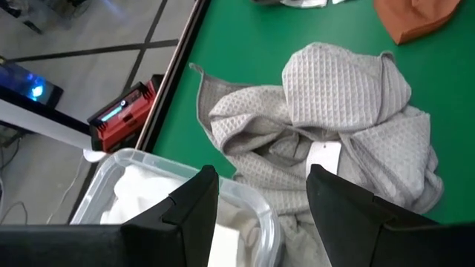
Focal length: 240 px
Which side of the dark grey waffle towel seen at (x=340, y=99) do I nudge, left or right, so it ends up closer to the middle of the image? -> right
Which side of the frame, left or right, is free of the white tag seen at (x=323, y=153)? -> left
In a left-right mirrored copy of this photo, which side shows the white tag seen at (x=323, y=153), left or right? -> left
